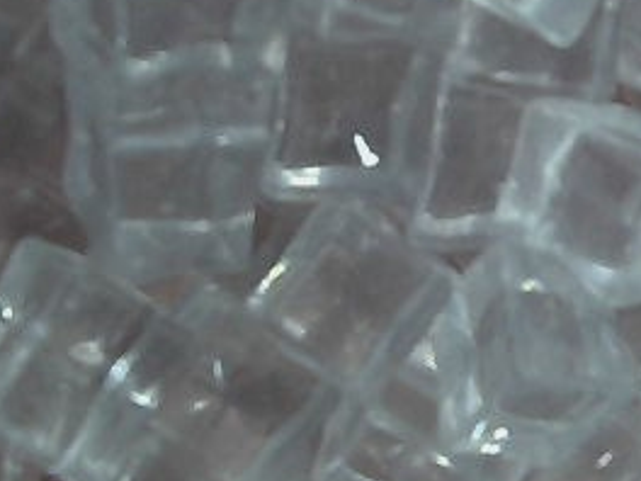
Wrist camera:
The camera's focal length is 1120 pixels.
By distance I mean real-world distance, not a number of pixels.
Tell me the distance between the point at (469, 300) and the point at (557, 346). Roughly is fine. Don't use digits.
Fourteen millimetres.

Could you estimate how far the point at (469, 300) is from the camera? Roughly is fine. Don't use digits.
One hundred fifty-eight millimetres.

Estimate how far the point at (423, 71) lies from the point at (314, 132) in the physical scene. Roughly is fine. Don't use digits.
Seventeen millimetres.

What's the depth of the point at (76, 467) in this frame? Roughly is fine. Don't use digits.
One hundred fifty-two millimetres.

